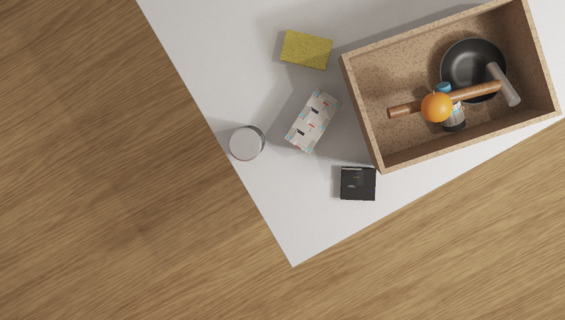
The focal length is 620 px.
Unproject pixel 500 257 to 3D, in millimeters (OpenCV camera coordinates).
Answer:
(752, 338, 2130)

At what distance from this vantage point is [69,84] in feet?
7.00

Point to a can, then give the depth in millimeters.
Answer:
[246, 143], 1332 millimeters

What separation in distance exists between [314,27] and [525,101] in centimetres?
50.7

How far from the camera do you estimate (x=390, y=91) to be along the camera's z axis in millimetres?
1413

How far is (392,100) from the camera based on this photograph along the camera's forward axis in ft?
4.64

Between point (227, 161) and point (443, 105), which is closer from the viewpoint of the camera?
point (443, 105)

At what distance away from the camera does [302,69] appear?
1420 millimetres

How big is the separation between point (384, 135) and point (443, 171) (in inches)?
6.35

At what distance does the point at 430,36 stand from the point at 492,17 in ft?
0.47

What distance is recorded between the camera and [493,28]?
4.555ft

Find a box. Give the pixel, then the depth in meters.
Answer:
(358,183), 1.414 meters

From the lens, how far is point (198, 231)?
216.8 centimetres

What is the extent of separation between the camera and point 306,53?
1.39 m

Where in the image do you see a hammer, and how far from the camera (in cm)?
(467,93), 130.9 cm

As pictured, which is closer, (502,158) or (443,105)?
(443,105)

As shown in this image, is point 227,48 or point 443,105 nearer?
point 443,105

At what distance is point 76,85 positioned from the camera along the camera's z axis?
213.4 cm

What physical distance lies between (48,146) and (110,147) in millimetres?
220

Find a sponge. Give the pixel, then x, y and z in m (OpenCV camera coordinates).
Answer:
[306,50], at (0.053, -0.246, 1.385)

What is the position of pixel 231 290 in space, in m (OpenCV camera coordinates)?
(-0.181, 0.462, 2.185)
